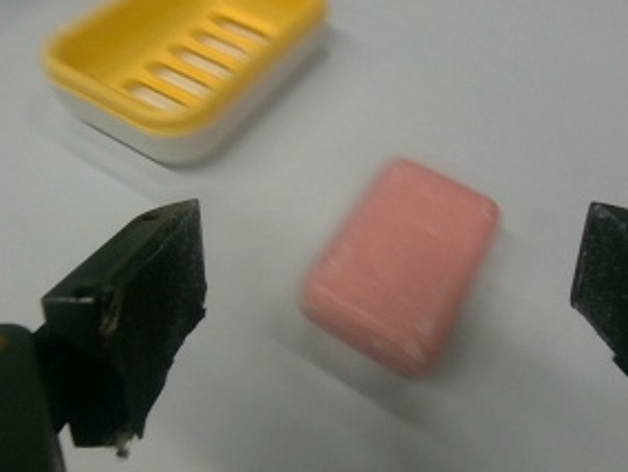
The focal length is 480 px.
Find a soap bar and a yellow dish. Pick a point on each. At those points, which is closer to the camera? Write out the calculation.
Soap bar: pixel (404, 263), depth ≈ 16.7 cm
Yellow dish: pixel (188, 47), depth ≈ 26.0 cm
Comparison: 16.7 < 26.0
Answer: soap bar
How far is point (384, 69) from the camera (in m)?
0.273
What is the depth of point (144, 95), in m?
0.240
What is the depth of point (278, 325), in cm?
18.4
